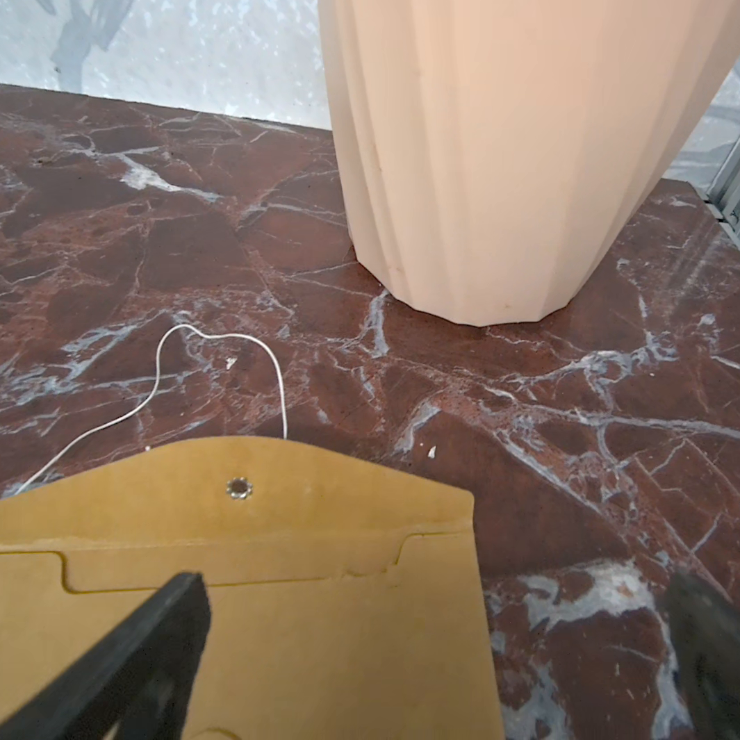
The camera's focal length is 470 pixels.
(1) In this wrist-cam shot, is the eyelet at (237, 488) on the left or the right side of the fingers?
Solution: left
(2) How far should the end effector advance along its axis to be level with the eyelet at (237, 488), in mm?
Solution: 59
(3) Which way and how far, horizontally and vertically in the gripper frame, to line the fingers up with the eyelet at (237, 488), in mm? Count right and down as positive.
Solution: [-68, 32]
